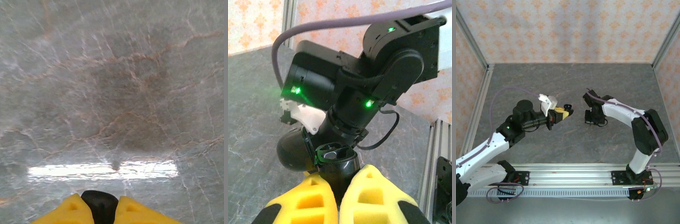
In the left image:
Right now, the black earbud at x=103, y=218 is 7 mm from the gripper tips.
